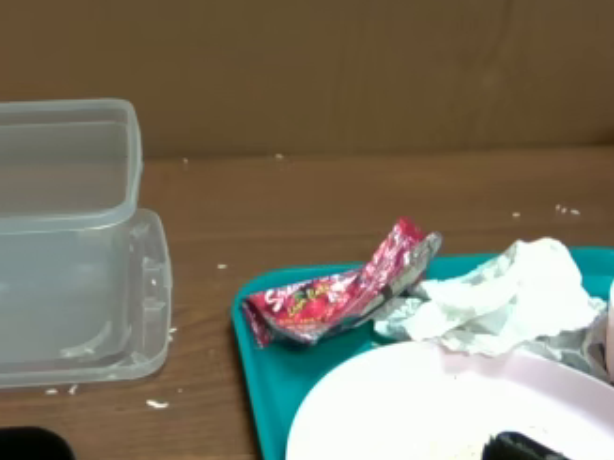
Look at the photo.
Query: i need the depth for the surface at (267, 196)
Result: Its depth is about 54.6 cm.
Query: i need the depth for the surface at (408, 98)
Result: Its depth is about 63.2 cm.
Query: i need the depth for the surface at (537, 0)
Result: Its depth is about 61.3 cm.
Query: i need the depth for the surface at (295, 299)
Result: Its depth is about 37.8 cm.
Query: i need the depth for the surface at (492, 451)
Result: Its depth is about 10.0 cm.
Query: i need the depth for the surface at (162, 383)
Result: Its depth is about 33.2 cm.
